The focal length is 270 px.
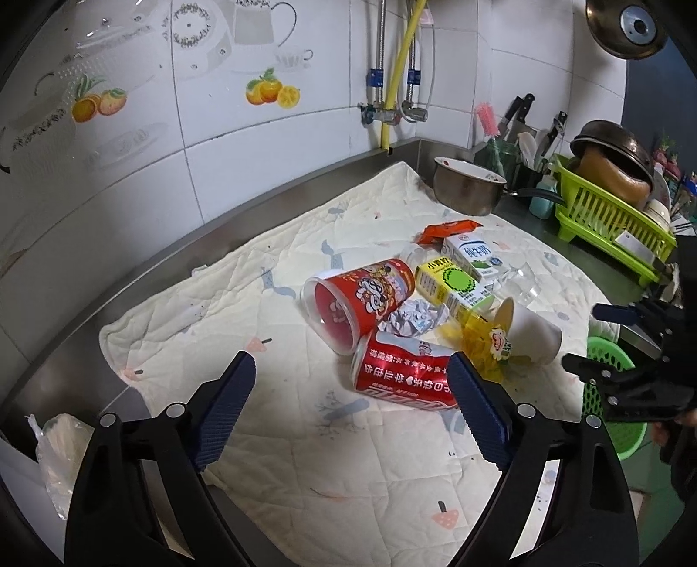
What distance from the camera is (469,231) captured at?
0.430 meters

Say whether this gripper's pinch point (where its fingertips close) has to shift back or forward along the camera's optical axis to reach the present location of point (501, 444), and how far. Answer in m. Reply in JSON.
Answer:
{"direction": "back", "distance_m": 0.070}

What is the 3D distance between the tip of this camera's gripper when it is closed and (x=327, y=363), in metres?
0.177

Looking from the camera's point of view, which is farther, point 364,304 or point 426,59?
point 426,59

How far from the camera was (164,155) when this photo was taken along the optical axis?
226 mm

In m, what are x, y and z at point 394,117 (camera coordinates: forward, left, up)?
(0.447, -0.084, 0.320)

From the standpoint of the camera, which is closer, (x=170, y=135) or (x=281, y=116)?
(x=170, y=135)

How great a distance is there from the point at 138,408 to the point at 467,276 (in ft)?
1.503

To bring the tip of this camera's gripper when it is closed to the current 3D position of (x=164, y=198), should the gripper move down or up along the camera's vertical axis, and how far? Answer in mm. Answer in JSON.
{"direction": "up", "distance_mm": 134}

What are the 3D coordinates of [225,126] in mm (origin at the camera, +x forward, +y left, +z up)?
(275, 160, 199)

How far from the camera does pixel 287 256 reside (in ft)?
1.404

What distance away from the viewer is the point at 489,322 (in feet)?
0.903

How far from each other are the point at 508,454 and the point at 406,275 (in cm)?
26.5

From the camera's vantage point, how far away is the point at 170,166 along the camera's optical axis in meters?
0.239

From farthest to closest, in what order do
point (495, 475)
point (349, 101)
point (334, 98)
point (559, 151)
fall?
point (559, 151) → point (349, 101) → point (334, 98) → point (495, 475)

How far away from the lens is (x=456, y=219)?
54.8 cm

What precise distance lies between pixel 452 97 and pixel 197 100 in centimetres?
63.3

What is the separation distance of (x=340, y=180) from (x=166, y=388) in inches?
17.25

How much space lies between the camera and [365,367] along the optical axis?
0.233 metres

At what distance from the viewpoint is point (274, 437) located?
22.7 centimetres

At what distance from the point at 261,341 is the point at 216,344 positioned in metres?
0.060

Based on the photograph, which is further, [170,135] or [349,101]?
[349,101]

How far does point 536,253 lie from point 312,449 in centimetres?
52.7

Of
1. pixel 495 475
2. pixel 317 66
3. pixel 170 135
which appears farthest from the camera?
pixel 317 66

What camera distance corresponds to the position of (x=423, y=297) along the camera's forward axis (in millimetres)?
374

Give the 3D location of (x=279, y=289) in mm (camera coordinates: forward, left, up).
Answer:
(383, 103, -11)

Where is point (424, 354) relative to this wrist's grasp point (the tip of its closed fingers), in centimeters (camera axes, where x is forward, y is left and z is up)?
(10.6, -6.8, -3.2)
